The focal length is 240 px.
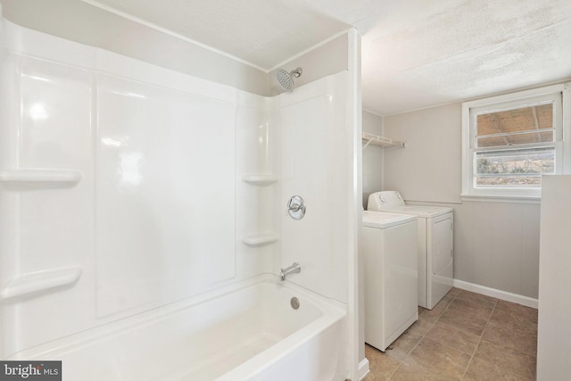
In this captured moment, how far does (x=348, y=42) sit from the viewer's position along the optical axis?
149 cm

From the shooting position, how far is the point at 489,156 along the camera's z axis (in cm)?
268

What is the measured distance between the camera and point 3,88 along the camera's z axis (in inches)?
40.7

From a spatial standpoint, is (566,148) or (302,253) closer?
(302,253)

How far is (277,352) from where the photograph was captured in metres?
1.13

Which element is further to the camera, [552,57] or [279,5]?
[552,57]

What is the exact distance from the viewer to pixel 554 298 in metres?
1.30

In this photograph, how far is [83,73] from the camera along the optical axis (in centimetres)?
121

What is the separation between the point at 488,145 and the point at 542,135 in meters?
0.41

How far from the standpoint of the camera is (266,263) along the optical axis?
1.97 meters

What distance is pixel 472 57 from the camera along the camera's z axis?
1792 mm

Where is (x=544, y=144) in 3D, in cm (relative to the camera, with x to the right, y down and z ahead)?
(254, -45, 234)

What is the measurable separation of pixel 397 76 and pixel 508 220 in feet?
6.27

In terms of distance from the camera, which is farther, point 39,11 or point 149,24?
point 149,24

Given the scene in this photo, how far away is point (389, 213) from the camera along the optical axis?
2.30 m

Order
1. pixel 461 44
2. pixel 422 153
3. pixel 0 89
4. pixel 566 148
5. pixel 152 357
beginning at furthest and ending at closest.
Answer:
1. pixel 422 153
2. pixel 566 148
3. pixel 461 44
4. pixel 152 357
5. pixel 0 89

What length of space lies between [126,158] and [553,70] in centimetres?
328

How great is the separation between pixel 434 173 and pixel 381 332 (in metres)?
2.07

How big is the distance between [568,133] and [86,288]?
153 inches

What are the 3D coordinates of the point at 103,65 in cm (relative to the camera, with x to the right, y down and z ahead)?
(-95, -66, 125)

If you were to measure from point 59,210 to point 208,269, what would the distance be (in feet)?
2.86

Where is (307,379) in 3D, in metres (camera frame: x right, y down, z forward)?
(0.11, 0.97, 1.23)

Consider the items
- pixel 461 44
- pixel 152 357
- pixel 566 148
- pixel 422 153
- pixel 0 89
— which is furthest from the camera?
pixel 422 153
